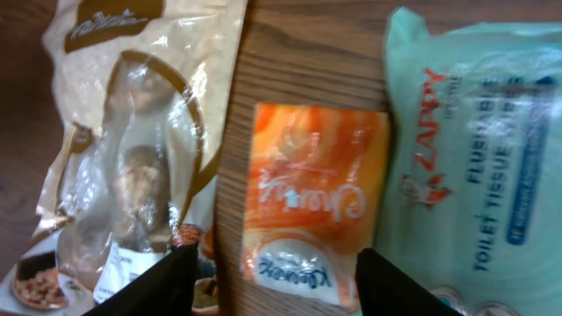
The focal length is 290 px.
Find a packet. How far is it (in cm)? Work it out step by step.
Location: (320, 147)
Opposite edges: (304, 296), (324, 108)
Apparent size = sqrt((324 - 304)**2 + (296 - 108)**2) = 189 px
True size ~ 7.3 cm
Distance = focal length * true size / apparent size = 290 * 7.3 / 189 = 11.2 cm
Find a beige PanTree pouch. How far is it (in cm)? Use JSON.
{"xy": [143, 52], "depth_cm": 13.4}
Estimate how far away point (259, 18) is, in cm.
14.1
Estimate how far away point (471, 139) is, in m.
0.088
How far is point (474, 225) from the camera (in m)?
0.089
